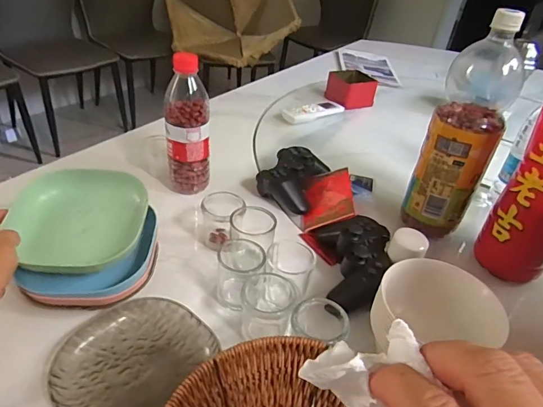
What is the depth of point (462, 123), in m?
0.493
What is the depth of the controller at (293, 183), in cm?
64.6
